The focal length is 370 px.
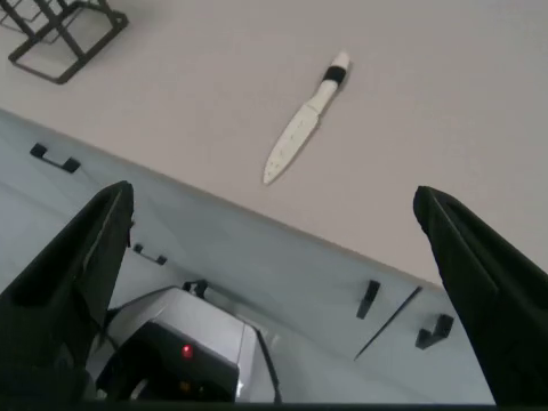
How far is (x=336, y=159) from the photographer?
0.417 metres

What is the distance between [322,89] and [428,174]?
15.6 centimetres

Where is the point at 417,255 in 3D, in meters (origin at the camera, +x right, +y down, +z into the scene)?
(0.135, 0.047, 0.361)

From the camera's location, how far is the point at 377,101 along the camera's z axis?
45.4 cm

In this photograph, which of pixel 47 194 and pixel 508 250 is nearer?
pixel 508 250

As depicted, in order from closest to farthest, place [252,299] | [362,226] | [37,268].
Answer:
[37,268]
[362,226]
[252,299]

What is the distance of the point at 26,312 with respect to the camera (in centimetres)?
7.0

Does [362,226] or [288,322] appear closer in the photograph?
[362,226]

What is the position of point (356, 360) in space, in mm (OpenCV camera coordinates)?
(195, 368, 900)

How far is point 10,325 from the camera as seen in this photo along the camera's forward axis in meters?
0.066

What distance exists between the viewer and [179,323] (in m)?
0.984

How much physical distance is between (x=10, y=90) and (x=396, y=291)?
0.588m

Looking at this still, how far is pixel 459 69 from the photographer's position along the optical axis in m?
0.472

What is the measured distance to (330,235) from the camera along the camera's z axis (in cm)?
37.5

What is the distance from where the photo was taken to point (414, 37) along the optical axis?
504 millimetres

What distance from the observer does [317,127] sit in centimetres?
43.9

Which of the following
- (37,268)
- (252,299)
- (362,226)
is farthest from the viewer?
(252,299)

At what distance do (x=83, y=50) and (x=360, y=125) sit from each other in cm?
41.5

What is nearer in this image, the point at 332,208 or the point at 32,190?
the point at 332,208

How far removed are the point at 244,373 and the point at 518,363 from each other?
93.5cm

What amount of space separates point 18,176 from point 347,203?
3.021 feet

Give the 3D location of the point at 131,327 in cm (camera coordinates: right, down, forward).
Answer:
(-39.2, 33.4, 99.6)

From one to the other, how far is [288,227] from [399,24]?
0.338 m
